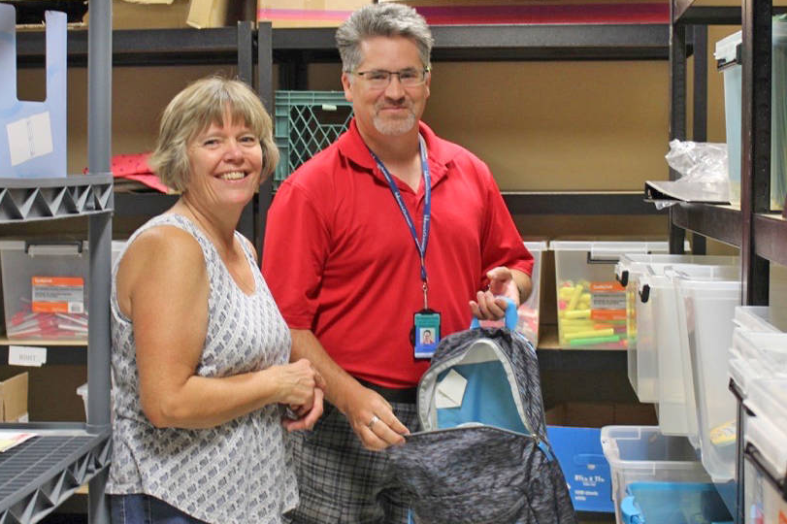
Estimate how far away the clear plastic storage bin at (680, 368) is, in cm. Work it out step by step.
Endpoints: (711, 255), (666, 434)
Real span: about 36.2 cm
Apparent span = sqrt((711 - 666)^2 + (434 - 255)^2) = 185 px
Focal length: about 1000 px
Distance = focal length * real span / apparent span = 1000 * 36.2 / 185 = 195.7 cm
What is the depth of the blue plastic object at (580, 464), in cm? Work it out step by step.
Endpoints: (573, 427), (592, 513)
Real span: about 27.4 cm
Apparent span = sqrt((592 - 573)^2 + (513 - 427)^2) = 88 px
Distance = focal length * real span / apparent span = 1000 * 27.4 / 88 = 311.4 cm
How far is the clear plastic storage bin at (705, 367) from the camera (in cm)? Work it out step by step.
Endpoints: (712, 278), (712, 480)
Real span: about 35.0 cm
Apparent span = 480 - 278 = 202 px
Distance = focal length * real span / apparent span = 1000 * 35.0 / 202 = 173.3 cm
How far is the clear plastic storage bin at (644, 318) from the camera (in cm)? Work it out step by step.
Endpoints: (653, 251), (653, 403)
Real span: about 35.3 cm
Apparent span = 403 - 251 = 152 px
Distance = focal length * real span / apparent span = 1000 * 35.3 / 152 = 232.2 cm
